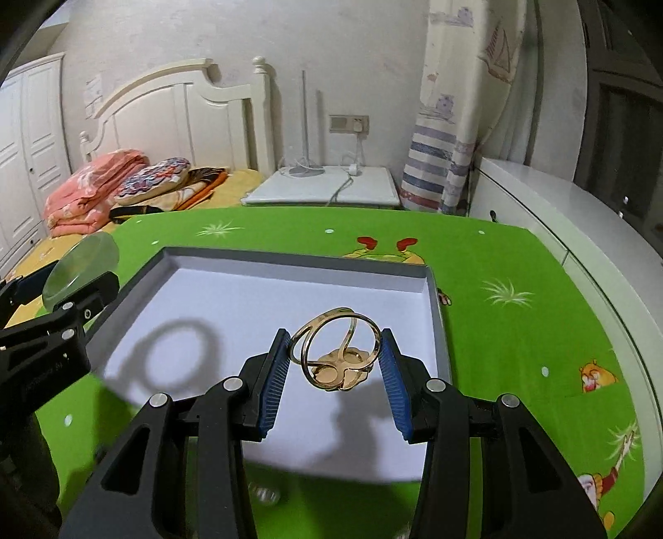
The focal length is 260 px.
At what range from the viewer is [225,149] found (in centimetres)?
106.0

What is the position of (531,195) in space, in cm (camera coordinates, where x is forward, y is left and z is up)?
(34.0, -35.6, 14.1)

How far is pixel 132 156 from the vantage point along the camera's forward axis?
0.973 metres

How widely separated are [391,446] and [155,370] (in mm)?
185

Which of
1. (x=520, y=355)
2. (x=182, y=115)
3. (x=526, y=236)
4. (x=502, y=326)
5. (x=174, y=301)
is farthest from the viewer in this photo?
(x=182, y=115)

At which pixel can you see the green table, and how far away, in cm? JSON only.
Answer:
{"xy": [517, 331], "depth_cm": 18.6}

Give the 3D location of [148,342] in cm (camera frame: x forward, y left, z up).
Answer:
(18.2, 16.8, -6.2)

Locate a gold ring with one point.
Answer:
(338,356)

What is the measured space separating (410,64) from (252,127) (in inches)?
30.30

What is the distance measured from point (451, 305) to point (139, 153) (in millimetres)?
1619

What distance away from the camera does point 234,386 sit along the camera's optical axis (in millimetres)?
72

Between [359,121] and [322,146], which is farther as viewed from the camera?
[322,146]

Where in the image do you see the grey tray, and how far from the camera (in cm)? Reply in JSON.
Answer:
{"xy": [431, 290], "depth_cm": 19.9}

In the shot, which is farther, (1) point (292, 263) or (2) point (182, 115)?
(2) point (182, 115)

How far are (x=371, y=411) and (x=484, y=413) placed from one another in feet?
0.316

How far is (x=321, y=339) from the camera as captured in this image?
0.186 meters

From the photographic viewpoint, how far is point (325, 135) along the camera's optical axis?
1.030 meters

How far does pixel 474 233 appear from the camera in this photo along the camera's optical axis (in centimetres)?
32.3

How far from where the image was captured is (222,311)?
0.214 m

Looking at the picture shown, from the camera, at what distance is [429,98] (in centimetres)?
64.1
